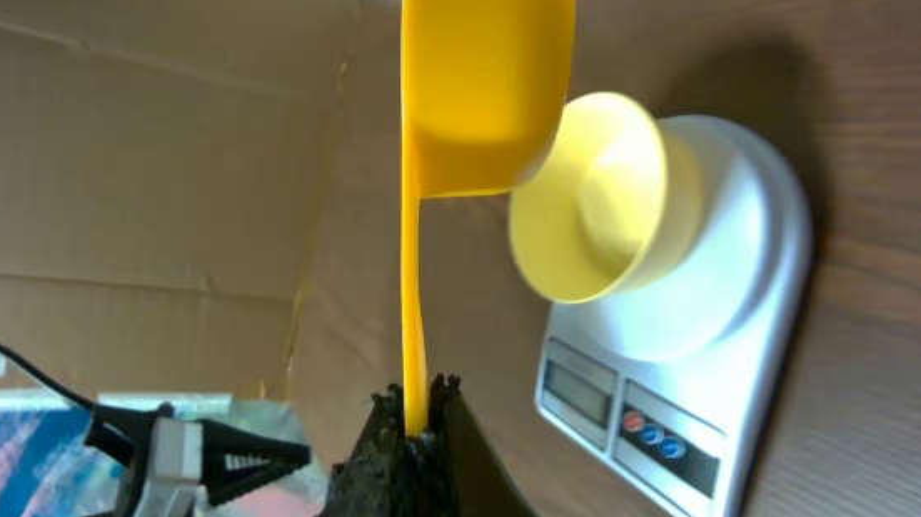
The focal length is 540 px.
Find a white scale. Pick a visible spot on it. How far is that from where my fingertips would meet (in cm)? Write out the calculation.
Where the fingertips would meet: pixel (404, 439), depth ≈ 9.5 cm
White scale: pixel (664, 352), depth ≈ 29.4 cm
Ahead = object depth - fingertip depth = 29.4 - 9.5 = 19.9 cm
Right of the fingertips ≈ 14.2 cm
Down from the fingertips ≈ 2.6 cm
Total distance = sqrt(ahead^2 + right^2 + down^2) = sqrt(19.9^2 + 14.2^2 + 2.6^2) = 24.6 cm
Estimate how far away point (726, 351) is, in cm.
27.5
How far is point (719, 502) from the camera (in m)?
0.276
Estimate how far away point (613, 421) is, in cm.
34.2
